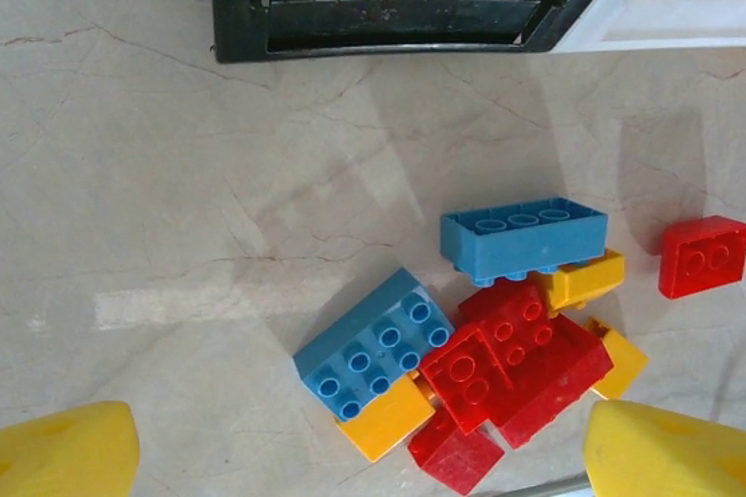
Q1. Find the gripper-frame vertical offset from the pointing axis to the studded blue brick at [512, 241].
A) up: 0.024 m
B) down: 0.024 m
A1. B)

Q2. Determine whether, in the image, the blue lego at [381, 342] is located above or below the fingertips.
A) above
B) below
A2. A)

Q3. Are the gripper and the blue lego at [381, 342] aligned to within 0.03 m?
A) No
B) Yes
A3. A)

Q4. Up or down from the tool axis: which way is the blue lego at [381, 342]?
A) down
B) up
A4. A)

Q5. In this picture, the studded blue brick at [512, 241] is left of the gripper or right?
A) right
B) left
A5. A)

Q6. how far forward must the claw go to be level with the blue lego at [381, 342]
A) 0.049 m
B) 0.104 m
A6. B)

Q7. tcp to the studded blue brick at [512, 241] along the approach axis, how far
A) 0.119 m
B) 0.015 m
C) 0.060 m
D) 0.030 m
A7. A)

